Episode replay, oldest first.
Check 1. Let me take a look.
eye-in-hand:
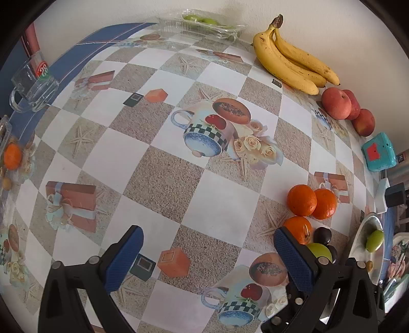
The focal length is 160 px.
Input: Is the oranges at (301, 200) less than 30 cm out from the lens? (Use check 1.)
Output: yes
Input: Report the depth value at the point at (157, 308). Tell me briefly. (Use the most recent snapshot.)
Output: Somewhere near 11.4 cm.
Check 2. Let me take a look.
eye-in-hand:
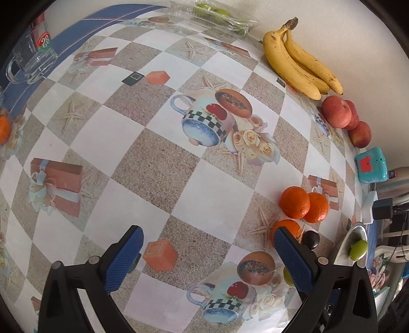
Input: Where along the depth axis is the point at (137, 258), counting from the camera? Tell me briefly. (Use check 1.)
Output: Roughly 12.6 cm from the viewpoint.
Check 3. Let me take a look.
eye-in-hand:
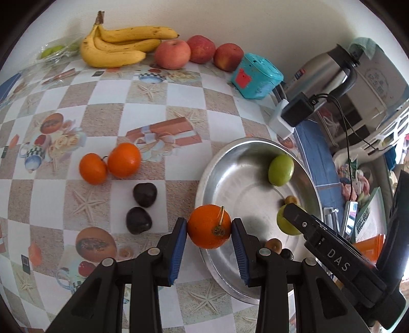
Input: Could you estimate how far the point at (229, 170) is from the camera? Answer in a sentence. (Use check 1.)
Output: It's about 16.6 cm away.
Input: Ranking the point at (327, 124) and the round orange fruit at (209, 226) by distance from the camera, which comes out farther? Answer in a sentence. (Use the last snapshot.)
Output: The point at (327, 124) is deeper.
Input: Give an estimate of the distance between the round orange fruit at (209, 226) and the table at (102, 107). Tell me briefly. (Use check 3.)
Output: About 22.1 cm apart.
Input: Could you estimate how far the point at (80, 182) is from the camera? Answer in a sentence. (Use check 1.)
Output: It's roughly 13.5 cm from the lens.
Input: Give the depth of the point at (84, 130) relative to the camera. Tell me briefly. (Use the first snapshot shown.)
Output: Depth: 15.1 cm.
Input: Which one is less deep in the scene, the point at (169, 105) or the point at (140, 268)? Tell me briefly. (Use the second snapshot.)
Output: The point at (140, 268), by the look of it.
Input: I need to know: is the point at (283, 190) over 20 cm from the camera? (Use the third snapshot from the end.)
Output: no
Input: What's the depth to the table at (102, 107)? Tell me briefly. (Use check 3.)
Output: 17.8 cm.
